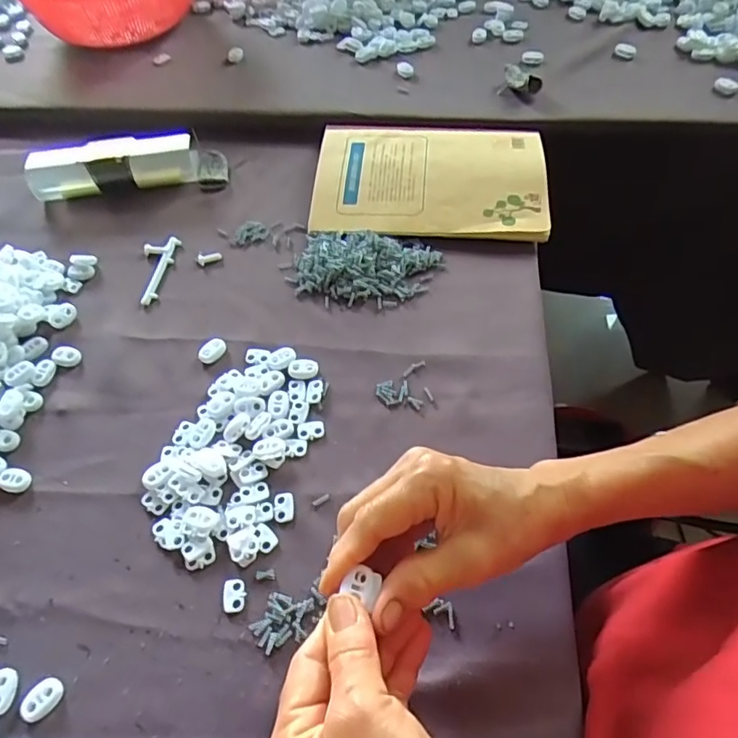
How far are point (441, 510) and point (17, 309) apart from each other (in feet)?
1.271

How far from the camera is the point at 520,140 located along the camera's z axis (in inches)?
21.67

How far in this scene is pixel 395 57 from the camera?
64.6 cm

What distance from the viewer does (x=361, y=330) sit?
1.478 feet

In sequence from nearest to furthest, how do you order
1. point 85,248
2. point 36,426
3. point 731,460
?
1. point 731,460
2. point 36,426
3. point 85,248

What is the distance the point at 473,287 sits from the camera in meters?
0.469

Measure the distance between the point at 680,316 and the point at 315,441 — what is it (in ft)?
1.902

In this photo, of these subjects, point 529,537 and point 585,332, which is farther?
point 585,332

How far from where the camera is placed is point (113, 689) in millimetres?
322

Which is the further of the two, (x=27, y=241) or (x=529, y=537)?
(x=27, y=241)

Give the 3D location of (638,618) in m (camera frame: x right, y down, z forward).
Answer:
(0.151, 0.140, 0.321)

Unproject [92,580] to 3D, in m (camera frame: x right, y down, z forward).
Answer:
(-0.172, 0.131, 0.355)

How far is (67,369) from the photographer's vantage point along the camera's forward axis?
448 millimetres

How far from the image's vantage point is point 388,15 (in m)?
0.694

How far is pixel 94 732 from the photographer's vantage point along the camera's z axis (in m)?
0.311

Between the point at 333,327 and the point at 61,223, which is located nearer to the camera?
the point at 333,327

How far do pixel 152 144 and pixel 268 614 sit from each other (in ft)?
1.450

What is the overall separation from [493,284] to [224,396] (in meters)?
0.231

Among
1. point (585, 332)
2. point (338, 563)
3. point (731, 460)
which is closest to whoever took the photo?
point (338, 563)

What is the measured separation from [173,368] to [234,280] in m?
0.094

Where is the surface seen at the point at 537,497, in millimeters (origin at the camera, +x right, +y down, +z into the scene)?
(83, 64, 282)

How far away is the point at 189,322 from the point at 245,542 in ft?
0.638

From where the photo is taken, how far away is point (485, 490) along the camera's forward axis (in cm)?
27.4
